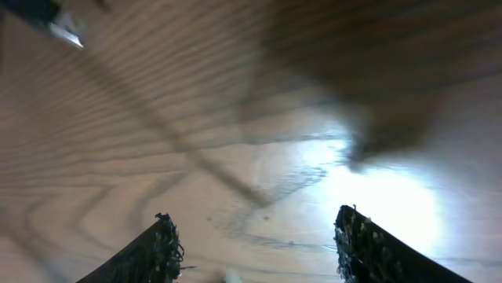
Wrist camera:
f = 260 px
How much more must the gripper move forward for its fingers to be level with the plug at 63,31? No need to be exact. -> 9 cm
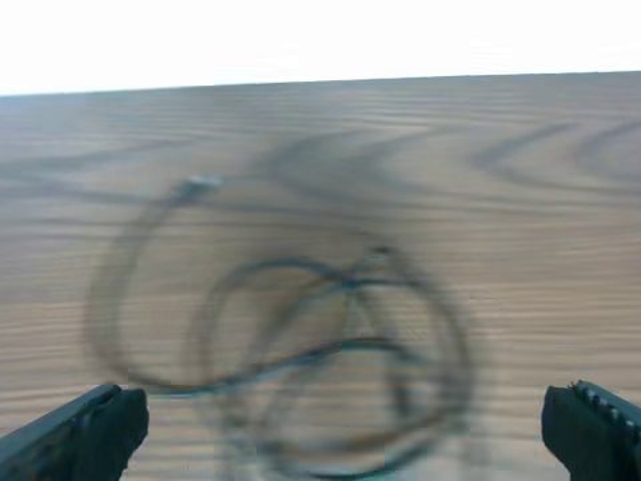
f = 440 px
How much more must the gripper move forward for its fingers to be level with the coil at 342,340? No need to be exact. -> 19 cm
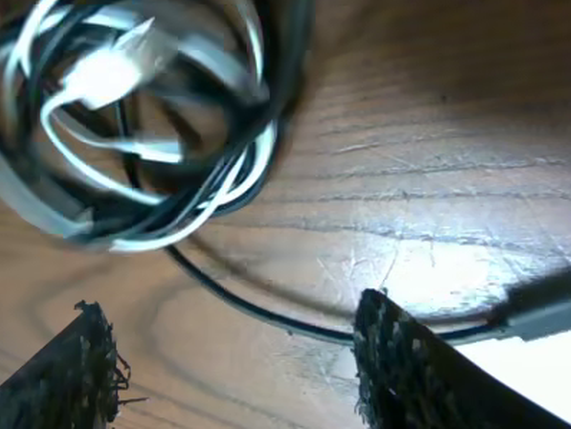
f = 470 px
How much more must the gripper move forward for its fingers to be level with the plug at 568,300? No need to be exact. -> 3 cm
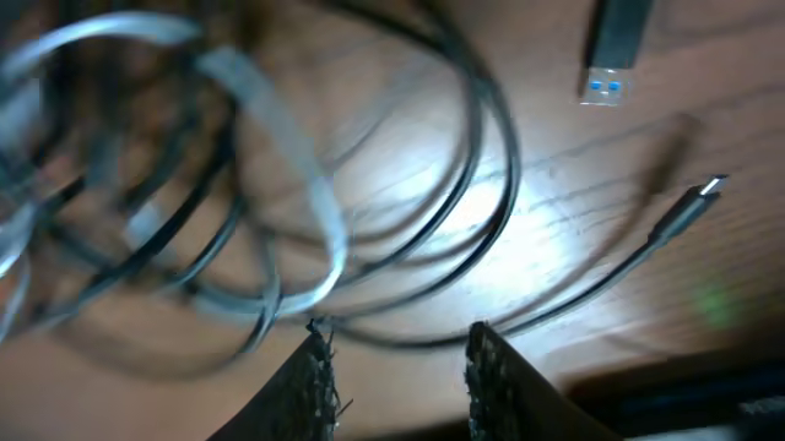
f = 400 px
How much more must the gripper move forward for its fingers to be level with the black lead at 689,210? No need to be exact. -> 7 cm
